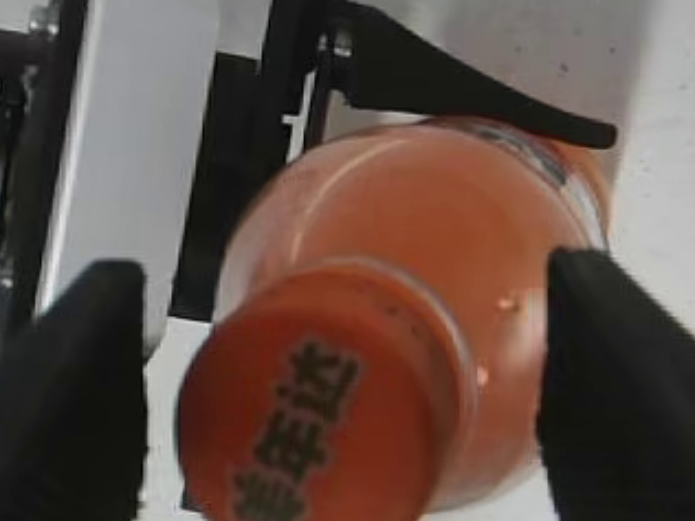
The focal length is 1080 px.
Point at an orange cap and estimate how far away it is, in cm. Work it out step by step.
Pixel: (320, 398)
Edges: (188, 375), (442, 455)
Size in the image = √((442 - 188)² + (455 - 375)²) = 266 px
True size ≈ 2.8 cm
Distance from the camera = focal length · true size / size in the image = 1080 · 2.8 / 266 = 11.4 cm
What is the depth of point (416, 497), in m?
0.11
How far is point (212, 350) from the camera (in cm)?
11.3
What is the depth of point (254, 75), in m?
0.25
